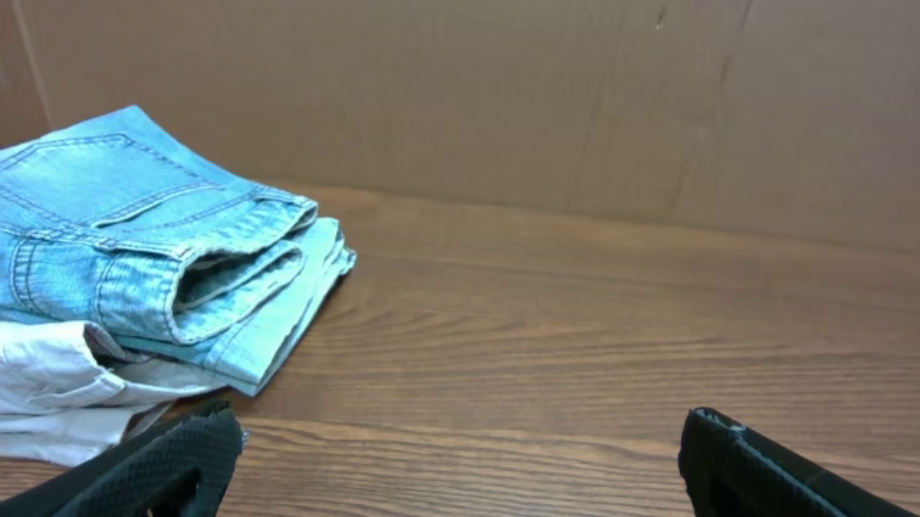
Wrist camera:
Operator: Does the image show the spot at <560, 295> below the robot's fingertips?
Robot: no
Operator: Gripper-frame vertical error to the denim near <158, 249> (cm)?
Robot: 3.4 centimetres down
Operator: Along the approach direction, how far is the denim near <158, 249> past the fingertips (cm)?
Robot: 15.9 centimetres
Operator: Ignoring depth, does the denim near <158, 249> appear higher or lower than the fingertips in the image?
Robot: higher
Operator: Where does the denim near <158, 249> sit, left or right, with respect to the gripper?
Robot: left
